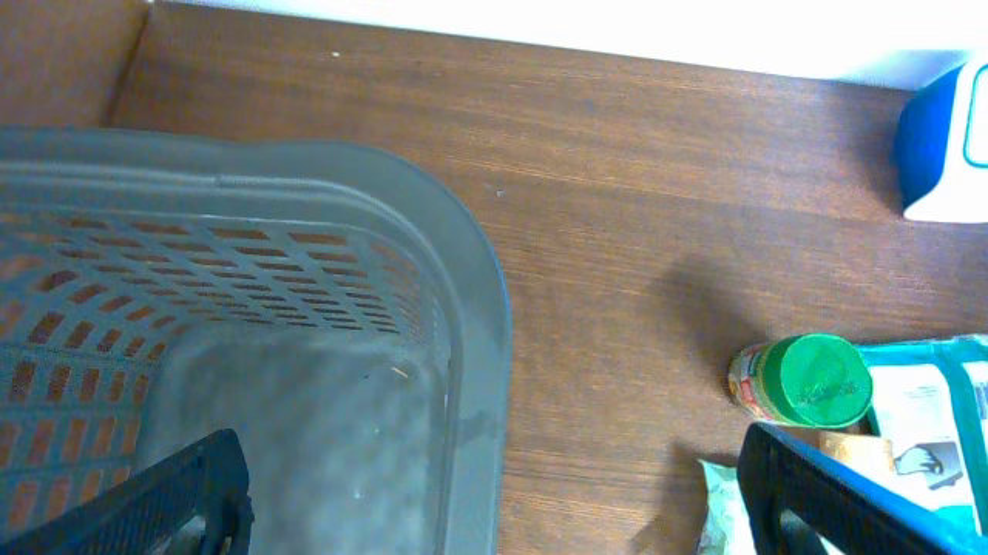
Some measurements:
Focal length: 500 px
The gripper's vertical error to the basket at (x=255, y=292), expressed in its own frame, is 72 millimetres down.
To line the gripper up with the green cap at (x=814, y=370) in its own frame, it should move 227 millimetres to the right and 143 millimetres down.
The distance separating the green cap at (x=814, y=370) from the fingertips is 347 millimetres.
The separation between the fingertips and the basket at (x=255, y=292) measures 262 millimetres.
